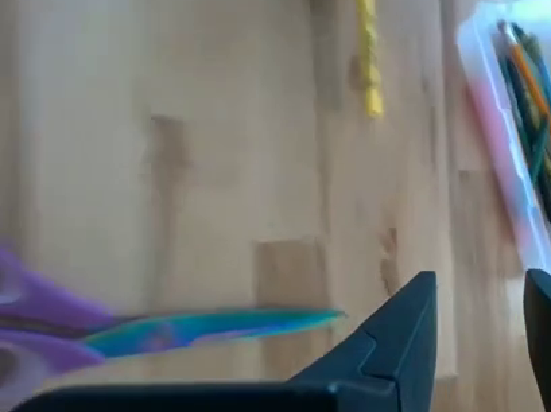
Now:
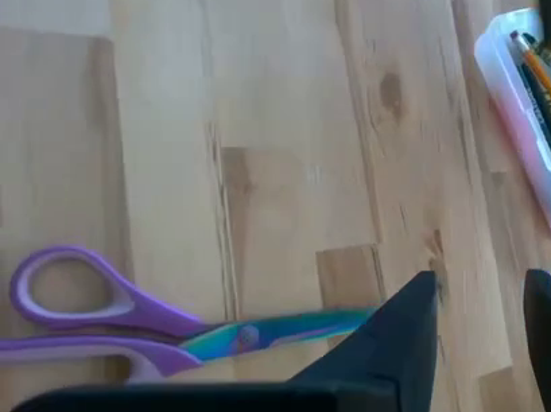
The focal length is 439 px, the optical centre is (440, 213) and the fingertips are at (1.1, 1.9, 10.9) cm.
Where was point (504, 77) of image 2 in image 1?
[484, 70]
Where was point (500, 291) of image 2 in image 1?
[453, 297]
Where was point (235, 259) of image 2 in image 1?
[157, 244]
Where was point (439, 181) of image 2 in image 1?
[402, 175]
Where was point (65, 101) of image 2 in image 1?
out of view
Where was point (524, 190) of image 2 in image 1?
[491, 193]
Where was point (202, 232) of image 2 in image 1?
[119, 211]
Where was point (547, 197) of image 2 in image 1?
[514, 203]
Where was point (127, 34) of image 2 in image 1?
out of view
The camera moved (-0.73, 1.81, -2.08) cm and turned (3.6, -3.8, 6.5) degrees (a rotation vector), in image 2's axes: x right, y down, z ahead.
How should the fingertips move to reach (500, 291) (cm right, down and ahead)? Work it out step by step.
Same point in image 1: (453, 297)
Lens distortion: small
Corrected for the turn = (453, 297) rotated by (-3.6, 3.8, -6.5) degrees = (494, 323)
Shift in y = 323 - 291 = 32 px
Pixels from centre = 323 - 213 = 110 px
Depth = (focal length * move down - pixels from centre * move ahead) / shift = (439 * 1.81 - 110 * (-2.08)) / 32 = (794.59 - (-228.8)) / 32 = 1023.39 / 32 = 32.0 cm
Right of the camera = (x - centre x) * depth / focal length = (500 - 440) * 32.0 / 439 = 4.4 cm
Down from the camera = (y - centre y) * depth / focal length = (291 - 213) * 32.0 / 439 = 5.7 cm
From the fingertips = (right, down, depth) - fingertips = (4.4, 5.7, 32.0) - (1.1, 1.9, 10.9) = (3.3, 3.8, 21.1) cm
Between the fingers? no
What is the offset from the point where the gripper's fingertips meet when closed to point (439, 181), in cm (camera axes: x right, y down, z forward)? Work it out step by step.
Same point in image 1: (402, 175)
Lens distortion: small
Corrected for the turn = (402, 175) rotated by (-3.6, 3.8, -6.5) degrees = (429, 206)
Shift in y = 206 - 181 = 25 px
Pixels from centre = 206 - 213 = -7 px
Depth = (focal length * move down - pixels from centre * move ahead) / shift = (439 * 1.81 - (-7) * (-2.08)) / 25 = (794.59 - 14.56) / 25 = 780.03 / 25 = 31.2 cm
Right of the camera = (x - centre x) * depth / focal length = (439 - 440) * 31.2 / 439 = -0.1 cm
Down from the camera = (y - centre y) * depth / focal length = (181 - 213) * 31.2 / 439 = -2.3 cm
From the fingertips = (right, down, depth) - fingertips = (-0.1, -2.3, 31.2) - (1.1, 1.9, 10.9) = (-1.2, -4.2, 20.3) cm
Between the fingers? no
